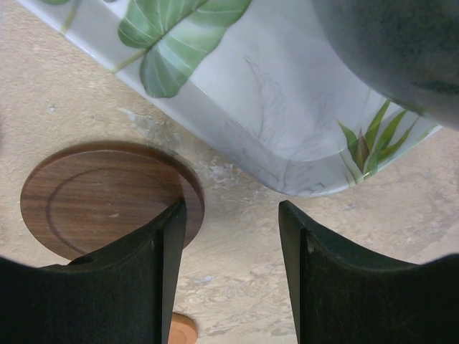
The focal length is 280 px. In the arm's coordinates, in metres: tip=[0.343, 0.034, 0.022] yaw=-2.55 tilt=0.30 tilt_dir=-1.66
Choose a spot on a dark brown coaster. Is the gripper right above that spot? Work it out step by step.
Dark brown coaster: pixel (93, 193)
Spot straight below the gripper: (228, 190)
Offset right in the image: about -0.067 m
Offset up in the image: about 0.015 m
Image right, in the arm's axes = (cos(yaw), sin(yaw)) = (cos(-2.55), sin(-2.55)) = (-0.830, -0.558)
Image up, in the arm's axes = (-sin(yaw), cos(yaw)) = (0.558, -0.830)
Move = offset right * image right + offset up * image up = -0.067 * (-0.830, -0.558) + 0.015 * (0.558, -0.830) = (0.064, 0.025) m
New position = tip + move = (0.343, 0.034) + (0.064, 0.025) = (0.407, 0.059) m
Length of the move = sqrt(0.064^2 + 0.025^2) = 0.069 m
Lined up (within 0.02 m)? 0.069 >= 0.02, so no
